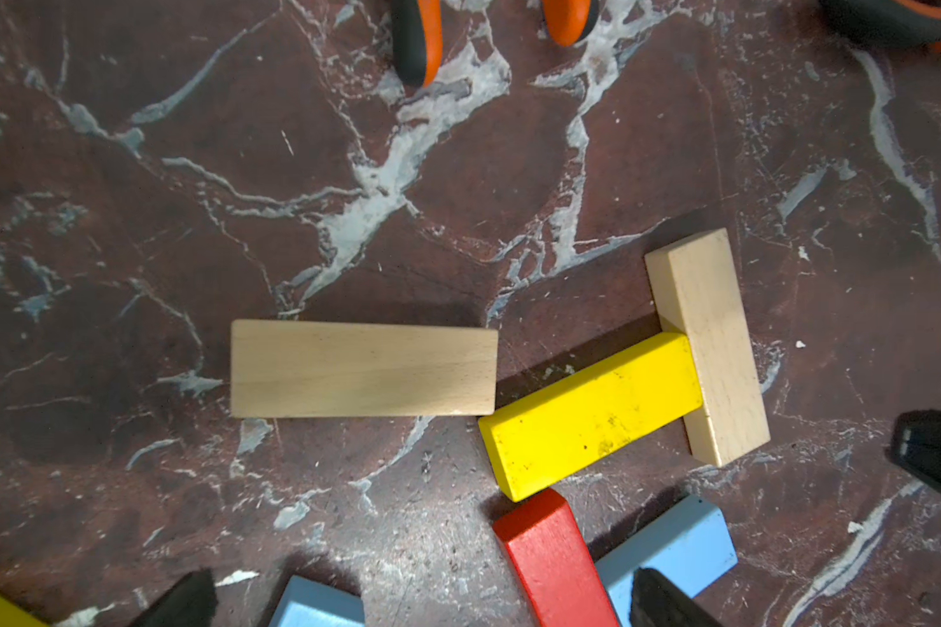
<question>sideways offset the plain-wood bar @ x=364, y=368 vs gripper
No need to be exact. Tell me briefly.</question>
<answer>Should be 0.02 m left.</answer>
<question>How far away along the pointing direction is the plain-wood bar @ x=364, y=368 from the gripper fingertips? No need to be exact. Tell me briefly.</question>
<answer>Estimated 0.06 m.</answer>
